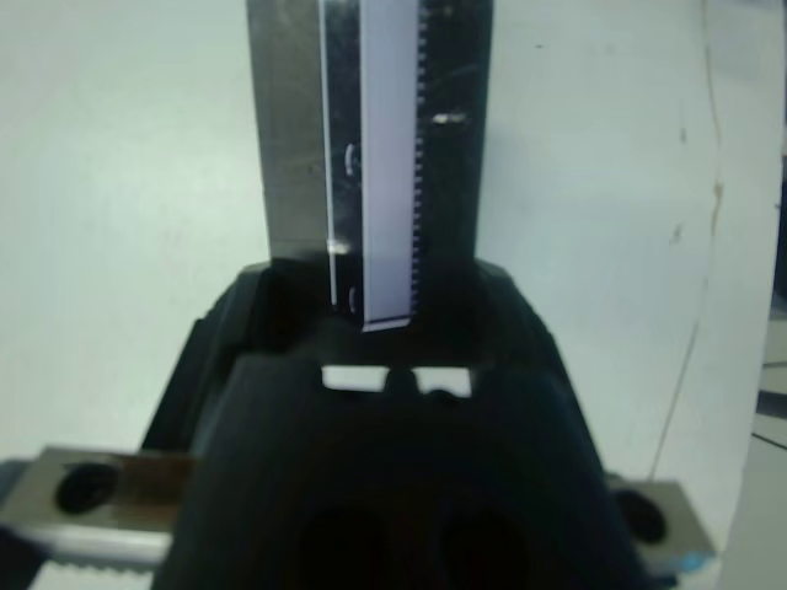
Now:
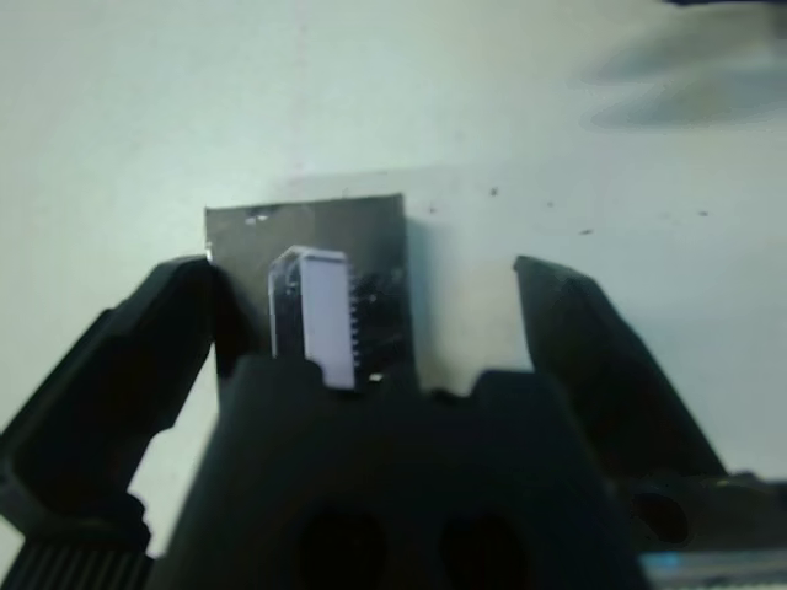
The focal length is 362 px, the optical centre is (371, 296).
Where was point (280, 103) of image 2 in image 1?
out of view
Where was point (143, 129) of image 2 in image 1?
out of view
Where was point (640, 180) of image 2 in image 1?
[572, 31]
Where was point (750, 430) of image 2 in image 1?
[623, 198]
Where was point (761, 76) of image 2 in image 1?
out of view
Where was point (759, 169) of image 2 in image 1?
[641, 39]
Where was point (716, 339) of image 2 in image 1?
[606, 137]
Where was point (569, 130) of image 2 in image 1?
out of view
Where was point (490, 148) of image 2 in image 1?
out of view
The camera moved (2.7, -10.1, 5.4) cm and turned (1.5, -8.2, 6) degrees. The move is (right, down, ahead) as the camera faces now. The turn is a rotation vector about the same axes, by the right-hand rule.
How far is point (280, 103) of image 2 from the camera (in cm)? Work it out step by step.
Match in image 1: out of view, so can't triangulate
Estimated depth ≈ 11.5 cm
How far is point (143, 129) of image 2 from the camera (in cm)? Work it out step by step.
Match in image 1: out of view, so can't triangulate
Estimated depth ≈ 11.8 cm
